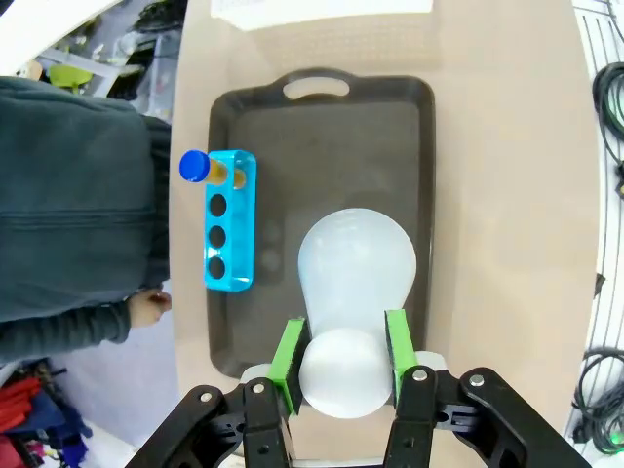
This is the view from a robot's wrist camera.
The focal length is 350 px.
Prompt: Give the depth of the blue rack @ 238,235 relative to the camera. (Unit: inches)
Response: Its depth is about 16.8 inches.

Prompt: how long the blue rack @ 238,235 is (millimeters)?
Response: Roughly 172 millimeters at its longest.

